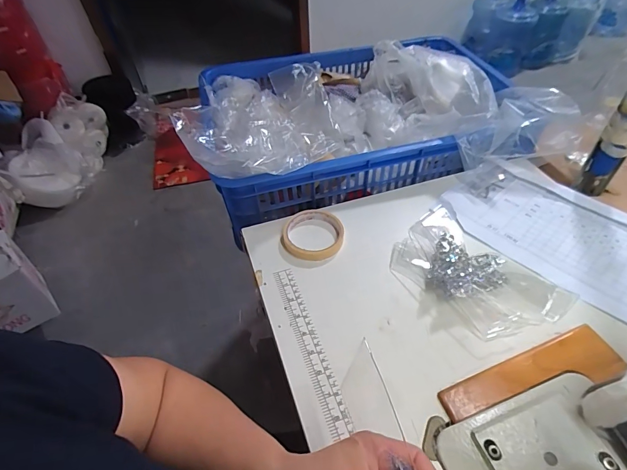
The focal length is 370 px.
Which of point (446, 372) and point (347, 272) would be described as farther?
point (347, 272)

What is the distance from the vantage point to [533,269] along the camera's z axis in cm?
50.8

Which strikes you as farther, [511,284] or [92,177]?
[92,177]

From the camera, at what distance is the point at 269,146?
526 mm

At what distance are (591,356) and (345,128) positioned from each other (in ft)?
1.607

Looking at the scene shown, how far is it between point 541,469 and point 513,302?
190 mm

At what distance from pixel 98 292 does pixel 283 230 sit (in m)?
1.202

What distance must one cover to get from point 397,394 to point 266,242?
0.275 m

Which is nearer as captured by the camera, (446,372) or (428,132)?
(446,372)

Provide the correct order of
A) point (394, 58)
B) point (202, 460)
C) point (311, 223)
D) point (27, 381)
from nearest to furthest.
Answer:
point (27, 381) < point (202, 460) < point (311, 223) < point (394, 58)

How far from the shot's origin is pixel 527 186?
0.612 m

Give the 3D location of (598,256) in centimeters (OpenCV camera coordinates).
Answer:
(39.6, 3.0, 51.3)

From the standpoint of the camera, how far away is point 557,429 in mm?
347

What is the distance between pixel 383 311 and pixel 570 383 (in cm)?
20.5

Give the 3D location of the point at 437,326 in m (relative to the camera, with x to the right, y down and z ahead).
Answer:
(0.152, 0.112, 0.452)

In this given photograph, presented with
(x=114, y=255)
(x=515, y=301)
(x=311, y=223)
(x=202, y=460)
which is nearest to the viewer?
(x=202, y=460)

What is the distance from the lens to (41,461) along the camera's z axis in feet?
0.664

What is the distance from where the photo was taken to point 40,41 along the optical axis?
1.696 metres

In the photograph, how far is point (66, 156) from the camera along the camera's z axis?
1650 millimetres

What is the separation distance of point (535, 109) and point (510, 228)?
0.220m

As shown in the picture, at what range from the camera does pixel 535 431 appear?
0.350m

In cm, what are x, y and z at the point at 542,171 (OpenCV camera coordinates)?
(38.0, -10.5, 61.2)

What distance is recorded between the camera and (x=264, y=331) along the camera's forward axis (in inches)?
43.74
